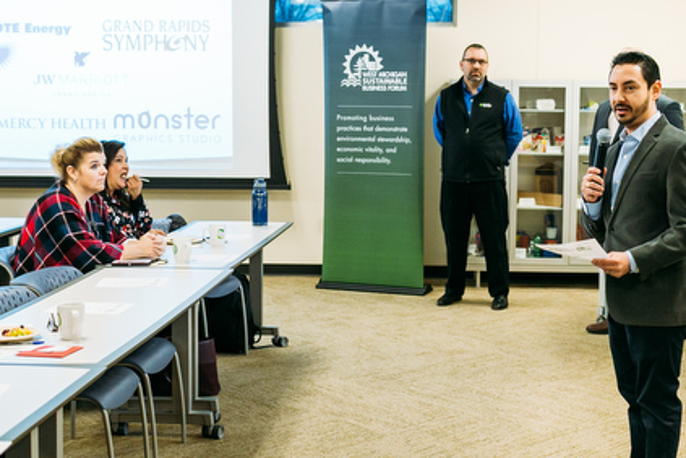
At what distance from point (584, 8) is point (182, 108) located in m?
3.53

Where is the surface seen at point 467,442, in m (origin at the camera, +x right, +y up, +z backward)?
(0.56, -0.95, -4.01)

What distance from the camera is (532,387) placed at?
15.7 feet

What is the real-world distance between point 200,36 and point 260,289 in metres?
2.79

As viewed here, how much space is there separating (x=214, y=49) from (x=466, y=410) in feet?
14.1

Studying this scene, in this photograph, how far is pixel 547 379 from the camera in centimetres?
492

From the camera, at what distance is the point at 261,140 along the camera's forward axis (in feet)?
25.0

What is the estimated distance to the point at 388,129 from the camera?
7.05m

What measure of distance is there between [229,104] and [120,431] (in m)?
3.98

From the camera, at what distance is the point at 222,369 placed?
517cm

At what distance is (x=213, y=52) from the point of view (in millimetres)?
7542

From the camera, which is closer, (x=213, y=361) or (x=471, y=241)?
(x=213, y=361)

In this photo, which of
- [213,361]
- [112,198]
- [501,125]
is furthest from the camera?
[501,125]

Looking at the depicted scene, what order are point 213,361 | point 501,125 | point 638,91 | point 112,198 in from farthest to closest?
point 501,125, point 112,198, point 213,361, point 638,91

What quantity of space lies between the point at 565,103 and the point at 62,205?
14.7ft

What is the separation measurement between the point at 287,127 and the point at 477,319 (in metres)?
2.51

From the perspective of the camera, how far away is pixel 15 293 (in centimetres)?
355

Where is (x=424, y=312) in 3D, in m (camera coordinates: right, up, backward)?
(0.59, -0.61, -6.52)

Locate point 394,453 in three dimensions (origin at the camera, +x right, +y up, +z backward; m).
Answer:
(0.23, -0.96, -3.88)

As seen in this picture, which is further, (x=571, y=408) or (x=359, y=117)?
(x=359, y=117)

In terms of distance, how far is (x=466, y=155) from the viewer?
6691mm

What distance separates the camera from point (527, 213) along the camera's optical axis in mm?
7602

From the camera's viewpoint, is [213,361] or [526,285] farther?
[526,285]
